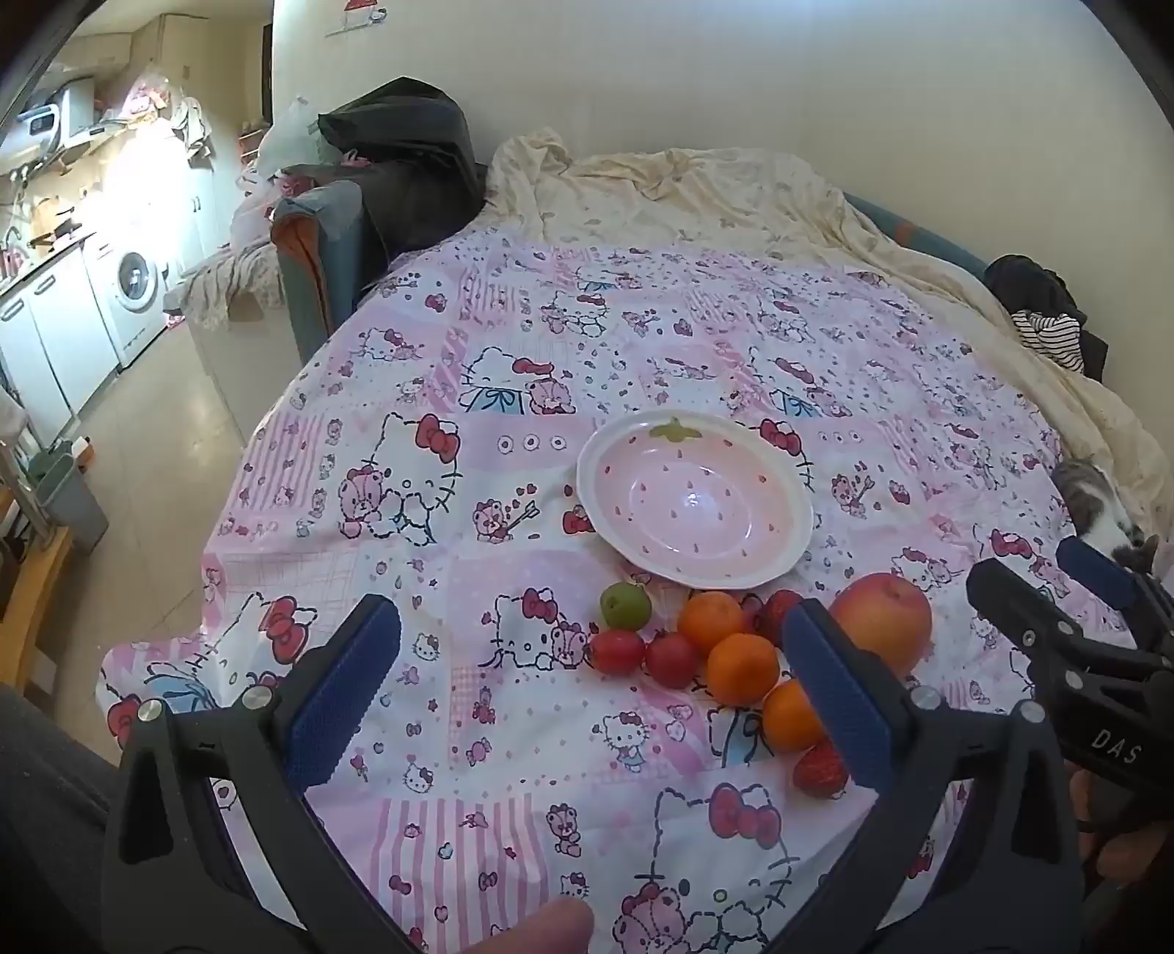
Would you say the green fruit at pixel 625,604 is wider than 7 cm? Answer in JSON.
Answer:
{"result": false}
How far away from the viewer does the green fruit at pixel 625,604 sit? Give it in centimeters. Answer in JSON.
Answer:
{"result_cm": 26.9}
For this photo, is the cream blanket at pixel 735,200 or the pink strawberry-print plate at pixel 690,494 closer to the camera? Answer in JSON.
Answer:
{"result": "pink strawberry-print plate"}
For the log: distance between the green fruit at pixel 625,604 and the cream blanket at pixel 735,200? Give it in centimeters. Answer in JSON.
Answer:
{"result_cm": 143.4}
